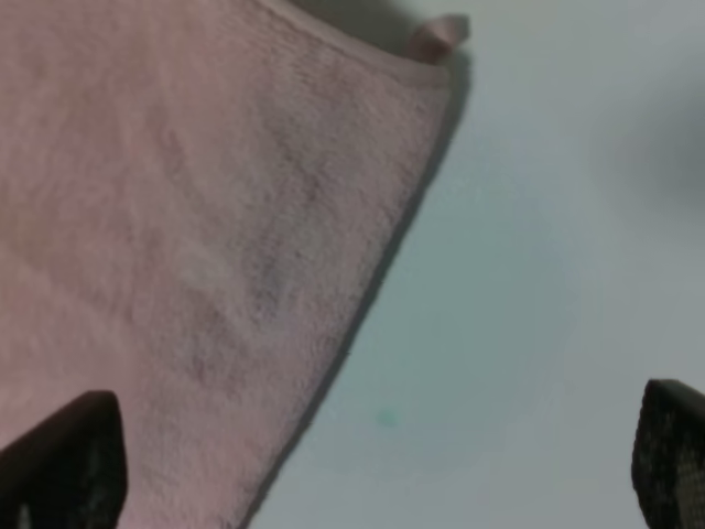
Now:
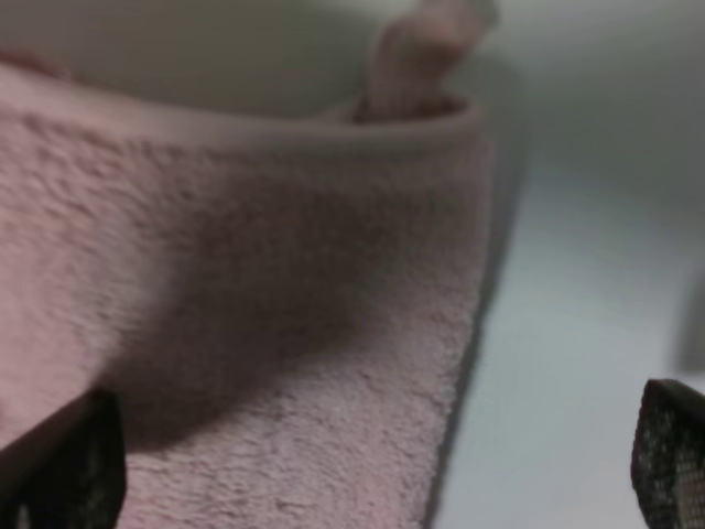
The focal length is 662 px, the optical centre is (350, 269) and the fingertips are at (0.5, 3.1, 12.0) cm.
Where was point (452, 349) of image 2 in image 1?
[404, 186]
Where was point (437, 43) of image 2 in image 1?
[439, 41]
